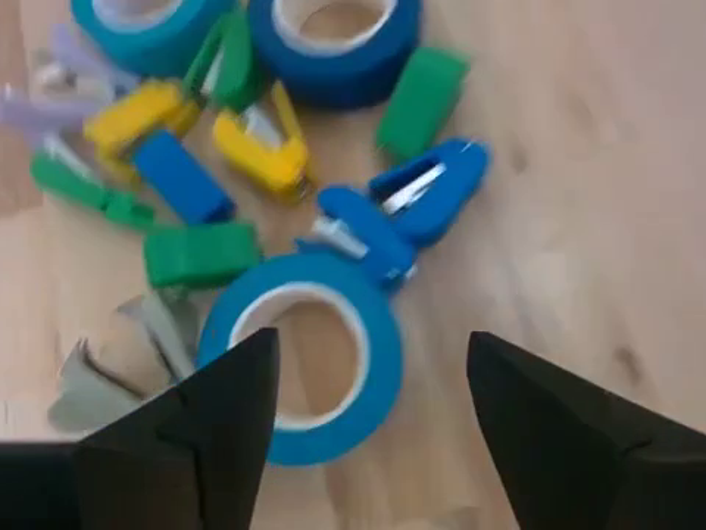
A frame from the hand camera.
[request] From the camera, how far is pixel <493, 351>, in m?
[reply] 0.092 m.
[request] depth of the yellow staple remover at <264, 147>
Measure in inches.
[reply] 6.4 in.
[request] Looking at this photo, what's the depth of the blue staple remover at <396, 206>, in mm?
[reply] 155 mm.
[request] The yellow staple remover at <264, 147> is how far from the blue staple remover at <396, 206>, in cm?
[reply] 5.0 cm.
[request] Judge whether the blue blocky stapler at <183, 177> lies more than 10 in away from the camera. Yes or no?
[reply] No.
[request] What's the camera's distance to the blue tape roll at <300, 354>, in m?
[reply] 0.164 m.
